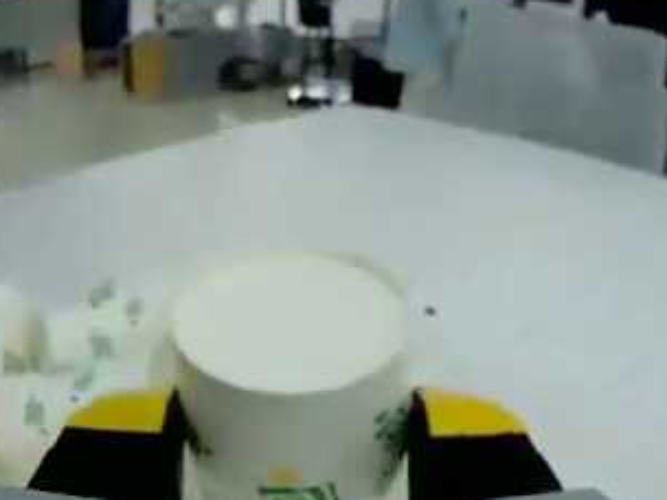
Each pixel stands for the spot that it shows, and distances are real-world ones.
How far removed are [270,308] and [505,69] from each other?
35.84 inches

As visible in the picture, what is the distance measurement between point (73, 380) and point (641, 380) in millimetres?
338

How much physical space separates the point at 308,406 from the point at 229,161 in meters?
0.592

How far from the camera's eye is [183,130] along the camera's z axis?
3.628m

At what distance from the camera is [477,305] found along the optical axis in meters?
0.350

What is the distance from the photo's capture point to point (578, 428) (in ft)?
0.767

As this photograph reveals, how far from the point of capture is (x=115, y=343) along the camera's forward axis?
0.206 metres

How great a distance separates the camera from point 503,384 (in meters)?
0.273

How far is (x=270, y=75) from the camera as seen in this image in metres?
4.760

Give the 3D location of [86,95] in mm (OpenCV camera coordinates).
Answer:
(-2688, -1639, 4349)

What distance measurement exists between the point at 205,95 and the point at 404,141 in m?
4.399

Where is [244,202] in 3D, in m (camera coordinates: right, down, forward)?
(-0.098, -0.052, 0.505)

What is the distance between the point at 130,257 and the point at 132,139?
11.370 feet

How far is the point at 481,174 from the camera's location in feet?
2.087

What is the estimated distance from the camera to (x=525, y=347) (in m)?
0.303

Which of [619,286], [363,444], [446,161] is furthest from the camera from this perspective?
[446,161]

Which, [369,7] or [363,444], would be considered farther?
[369,7]

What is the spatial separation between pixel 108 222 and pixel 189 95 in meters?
4.649

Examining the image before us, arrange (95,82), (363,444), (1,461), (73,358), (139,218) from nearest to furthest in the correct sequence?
(363,444) → (1,461) → (73,358) → (139,218) → (95,82)

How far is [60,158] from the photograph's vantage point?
300.3cm

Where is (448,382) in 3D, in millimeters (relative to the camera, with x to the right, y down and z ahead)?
(72, 83, 275)

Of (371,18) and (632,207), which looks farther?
(371,18)

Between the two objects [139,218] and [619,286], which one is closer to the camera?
[619,286]
